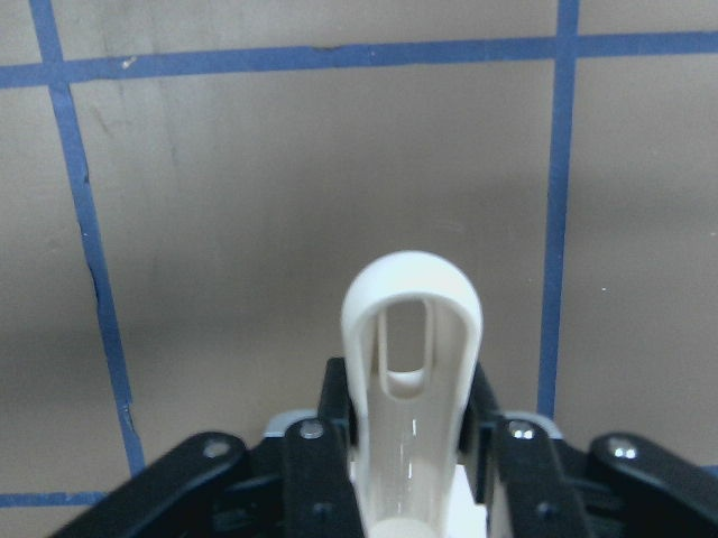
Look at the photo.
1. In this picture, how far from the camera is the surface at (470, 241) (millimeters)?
The camera is 260 millimeters from the surface at (470, 241).
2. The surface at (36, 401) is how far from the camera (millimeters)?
Approximately 283 millimeters.
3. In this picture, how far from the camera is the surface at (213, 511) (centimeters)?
9.7 centimeters or so.
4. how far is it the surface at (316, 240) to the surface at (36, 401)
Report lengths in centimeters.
They're about 18.0 centimeters apart.
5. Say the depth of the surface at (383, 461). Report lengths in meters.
Somewhere near 0.157 meters.
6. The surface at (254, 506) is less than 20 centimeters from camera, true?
Yes
